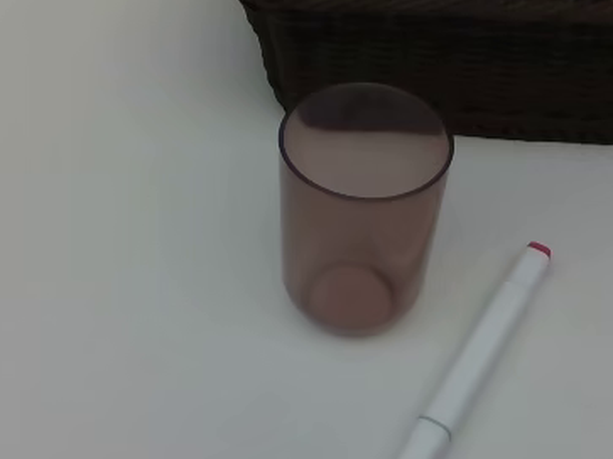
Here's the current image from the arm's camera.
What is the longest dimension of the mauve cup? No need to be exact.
111 mm

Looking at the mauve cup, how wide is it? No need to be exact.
64 mm

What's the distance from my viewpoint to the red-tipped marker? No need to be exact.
434 mm

